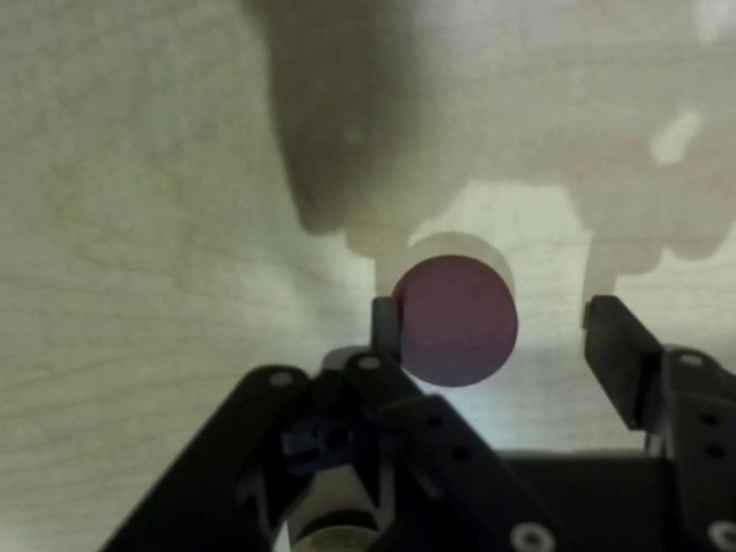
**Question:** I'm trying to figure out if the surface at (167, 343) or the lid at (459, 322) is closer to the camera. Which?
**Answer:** It's the lid at (459, 322).

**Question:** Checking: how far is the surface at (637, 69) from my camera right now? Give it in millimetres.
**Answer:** Roughly 154 mm from the viewpoint.

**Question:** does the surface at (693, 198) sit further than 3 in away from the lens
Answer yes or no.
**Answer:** yes

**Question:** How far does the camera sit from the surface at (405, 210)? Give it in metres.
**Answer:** Maybe 0.17 m.

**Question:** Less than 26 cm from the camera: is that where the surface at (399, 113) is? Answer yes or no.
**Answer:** yes

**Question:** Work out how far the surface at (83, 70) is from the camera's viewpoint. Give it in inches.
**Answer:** Roughly 7 in from the viewpoint.

